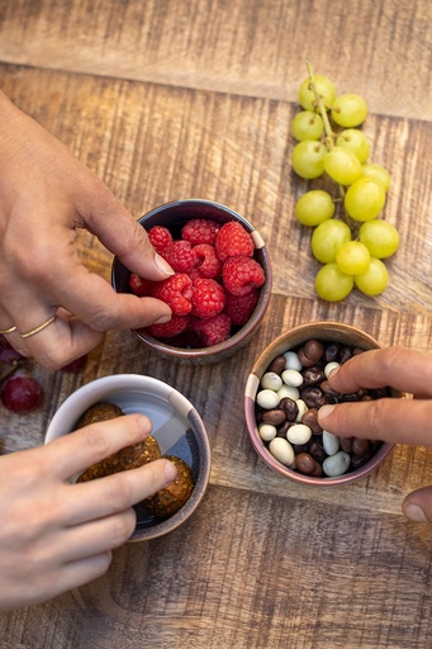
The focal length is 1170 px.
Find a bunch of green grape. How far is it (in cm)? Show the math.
Pixel: (350, 198)
Edges: (309, 66), (362, 292)
Size in pixels = √((362 − 309)² + (292 − 66)²) = 232 px
Actual size ≈ 12.8 cm
Depth = focal length × actual size / size in pixels = 1170 × 12.8 / 232 = 64.6 cm
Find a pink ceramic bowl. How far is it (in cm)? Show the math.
Pixel: (174, 224)
Edges: (188, 199), (214, 361)
Size in pixels = √((214 − 188)² + (361 − 199)²) = 164 px
Actual size ≈ 8.8 cm
Depth = focal length × actual size / size in pixels = 1170 × 8.8 / 164 = 62.8 cm
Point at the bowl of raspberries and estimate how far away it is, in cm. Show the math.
Pixel: (203, 280)
Edges: (198, 199), (207, 361)
Size in pixels = √((207 − 198)² + (361 − 199)²) = 162 px
Actual size ≈ 8.5 cm
Depth = focal length × actual size / size in pixels = 1170 × 8.5 / 162 = 61.4 cm
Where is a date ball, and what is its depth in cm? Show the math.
Pixel: (171, 492)
Edges: (156, 516), (188, 465)
Size in pixels = √((188 − 156)² + (516 − 465)²) = 60 px
Actual size ≈ 3.1 cm
Depth = focal length × actual size / size in pixels = 1170 × 3.1 / 60 = 60.5 cm
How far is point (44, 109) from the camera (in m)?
0.69
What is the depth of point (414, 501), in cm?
61.3
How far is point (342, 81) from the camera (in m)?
0.68
